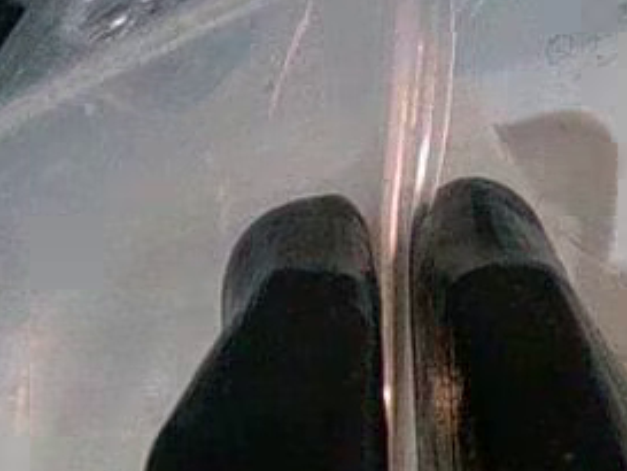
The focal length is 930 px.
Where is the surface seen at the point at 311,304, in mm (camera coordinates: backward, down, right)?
(-74, 5, 0)

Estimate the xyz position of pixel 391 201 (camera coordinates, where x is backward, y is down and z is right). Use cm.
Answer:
(-10.3, -0.4, 0.9)

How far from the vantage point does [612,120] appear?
185mm

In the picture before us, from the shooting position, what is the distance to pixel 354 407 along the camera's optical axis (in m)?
0.066

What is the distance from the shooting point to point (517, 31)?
0.229m

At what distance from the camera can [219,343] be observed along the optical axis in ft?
0.241

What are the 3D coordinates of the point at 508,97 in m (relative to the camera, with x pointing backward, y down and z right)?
(-0.214, -0.032, 0.045)

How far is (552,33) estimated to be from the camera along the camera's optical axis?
0.217m

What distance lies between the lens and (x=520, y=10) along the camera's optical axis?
0.235 meters

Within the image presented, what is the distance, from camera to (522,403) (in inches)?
2.60

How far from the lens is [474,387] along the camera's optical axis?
69 millimetres

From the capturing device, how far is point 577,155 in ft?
0.610
